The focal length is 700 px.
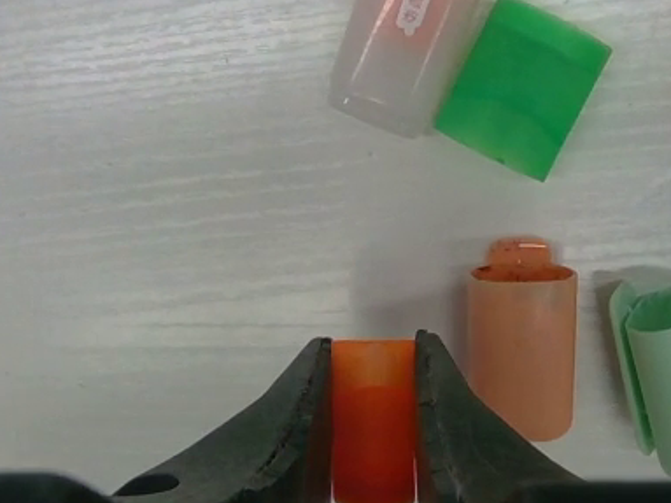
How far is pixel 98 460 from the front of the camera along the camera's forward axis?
192 mm

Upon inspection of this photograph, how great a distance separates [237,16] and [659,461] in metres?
0.138

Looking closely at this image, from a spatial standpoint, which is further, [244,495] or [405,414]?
[405,414]

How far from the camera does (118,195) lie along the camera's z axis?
0.171 meters

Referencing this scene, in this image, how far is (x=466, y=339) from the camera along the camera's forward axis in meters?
0.165

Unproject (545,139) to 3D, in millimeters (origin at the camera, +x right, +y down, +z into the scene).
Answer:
(43, -23, 139)

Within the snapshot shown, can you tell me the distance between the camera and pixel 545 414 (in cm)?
15.0

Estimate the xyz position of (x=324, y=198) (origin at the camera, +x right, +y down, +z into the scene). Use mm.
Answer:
(-2, -12, 163)

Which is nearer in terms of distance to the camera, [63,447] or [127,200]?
[127,200]

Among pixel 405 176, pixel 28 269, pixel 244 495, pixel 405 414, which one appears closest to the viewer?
pixel 244 495

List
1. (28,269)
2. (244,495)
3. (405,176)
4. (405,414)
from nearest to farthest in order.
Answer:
(244,495), (405,414), (405,176), (28,269)

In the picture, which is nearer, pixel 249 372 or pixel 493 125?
pixel 493 125

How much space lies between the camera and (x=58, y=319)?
0.183m

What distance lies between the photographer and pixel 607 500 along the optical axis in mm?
32

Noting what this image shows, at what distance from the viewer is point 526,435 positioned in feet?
0.501

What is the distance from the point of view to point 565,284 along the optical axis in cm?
14.2

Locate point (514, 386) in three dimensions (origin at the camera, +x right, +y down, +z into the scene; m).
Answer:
(0.039, 0.030, 0.150)

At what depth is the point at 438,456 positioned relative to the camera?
8.2cm

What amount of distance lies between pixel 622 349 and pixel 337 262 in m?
0.068

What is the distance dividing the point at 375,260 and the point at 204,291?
0.044 meters

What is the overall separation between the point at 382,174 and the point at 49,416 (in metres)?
0.111

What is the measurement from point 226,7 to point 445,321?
3.42 inches

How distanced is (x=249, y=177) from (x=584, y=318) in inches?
3.35
